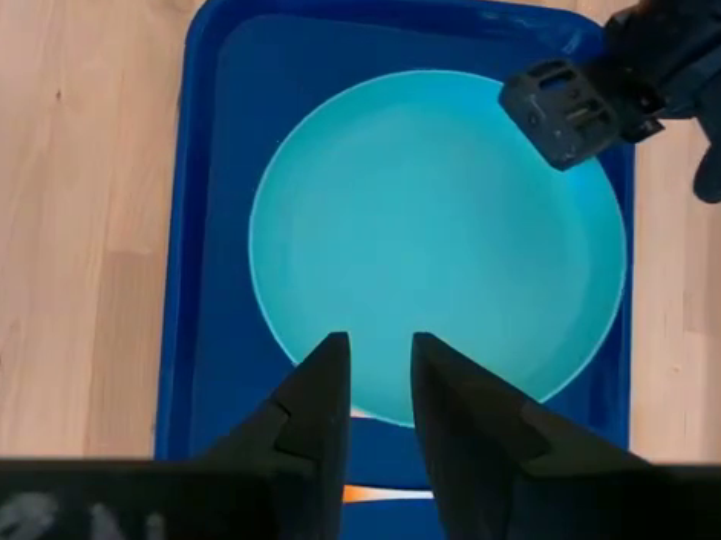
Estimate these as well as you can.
> Compute the depth of point (x=202, y=262) in camera coordinates. Reply in plain English.
Along the camera's viewing axis, point (x=202, y=262) is 36.5 cm out.
> How far from the camera would you say point (x=141, y=355) is? Reply in plain English.
The camera sees point (x=141, y=355) at a depth of 35.5 cm.
> Quick check: how far is point (x=192, y=43) from point (x=202, y=262)? Reply in plain English.
The vector from point (x=192, y=43) to point (x=202, y=262) has a length of 16.1 cm.
> How far does point (x=149, y=45) lie from the point of view of this shot? Reply in plain English.
The distance between the lens and point (x=149, y=45) is 37.0 cm.
> Which is the more distant of point (x=355, y=322) and point (x=504, y=474)? Reply in plain English.
Of point (x=355, y=322) and point (x=504, y=474), the more distant from the viewpoint is point (x=355, y=322).
